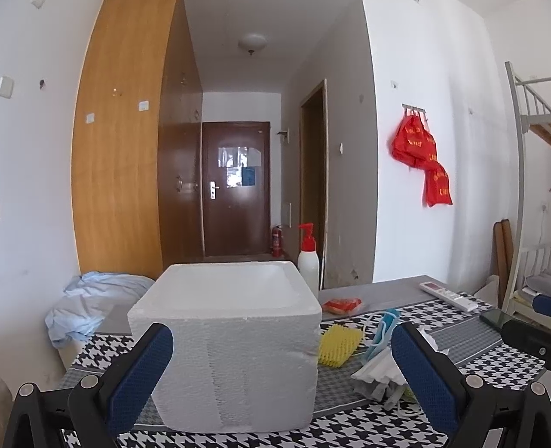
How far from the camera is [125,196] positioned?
1332mm

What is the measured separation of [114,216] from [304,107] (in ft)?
7.618

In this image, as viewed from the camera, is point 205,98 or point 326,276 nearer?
point 326,276

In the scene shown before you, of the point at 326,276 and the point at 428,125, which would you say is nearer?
the point at 428,125

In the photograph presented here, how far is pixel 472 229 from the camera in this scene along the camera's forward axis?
67.30 inches

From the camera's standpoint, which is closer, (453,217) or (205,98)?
(453,217)

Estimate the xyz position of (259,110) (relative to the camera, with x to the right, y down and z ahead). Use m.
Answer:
(-0.254, -1.762, 3.853)

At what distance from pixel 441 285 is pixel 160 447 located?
0.792 m

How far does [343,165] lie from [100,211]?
5.579 feet

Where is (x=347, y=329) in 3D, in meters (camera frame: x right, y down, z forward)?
(0.135, 0.195, 0.453)

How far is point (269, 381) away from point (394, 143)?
4.969 feet

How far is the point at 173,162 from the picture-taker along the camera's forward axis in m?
1.809

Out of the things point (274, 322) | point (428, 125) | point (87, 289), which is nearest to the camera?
point (274, 322)

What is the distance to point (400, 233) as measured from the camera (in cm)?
156.2

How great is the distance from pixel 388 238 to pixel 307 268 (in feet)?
4.076

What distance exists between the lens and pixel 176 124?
1832 millimetres

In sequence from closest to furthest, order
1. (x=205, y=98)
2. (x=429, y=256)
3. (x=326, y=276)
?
(x=429, y=256), (x=326, y=276), (x=205, y=98)

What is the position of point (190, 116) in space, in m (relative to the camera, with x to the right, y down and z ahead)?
(-0.897, -1.149, 2.554)

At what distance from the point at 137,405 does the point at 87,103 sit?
1777 millimetres

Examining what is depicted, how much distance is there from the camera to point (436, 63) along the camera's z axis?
146.7 cm

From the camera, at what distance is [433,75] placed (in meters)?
1.475

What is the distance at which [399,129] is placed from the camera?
1464mm

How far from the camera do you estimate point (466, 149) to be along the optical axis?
1603 mm
